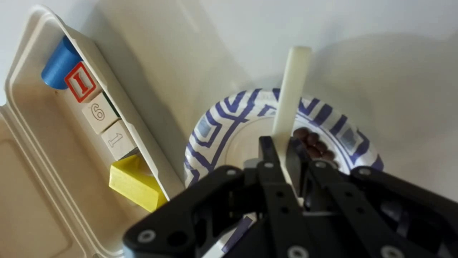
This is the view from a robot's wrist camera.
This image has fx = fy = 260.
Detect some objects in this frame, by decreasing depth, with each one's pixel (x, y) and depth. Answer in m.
white takeout container: [57, 200], 0.304 m
blue thread spool: [65, 57], 0.261 m
yellow plastic block: [131, 176], 0.253 m
wooden letter block: [84, 86], 0.252 m
wooden letter block: [99, 113], 0.251 m
wooden letter block: [117, 138], 0.248 m
patterned paper bowl: [228, 133], 0.209 m
brown bean: [312, 138], 0.190 m
brown bean: [320, 146], 0.189 m
brown bean: [328, 155], 0.188 m

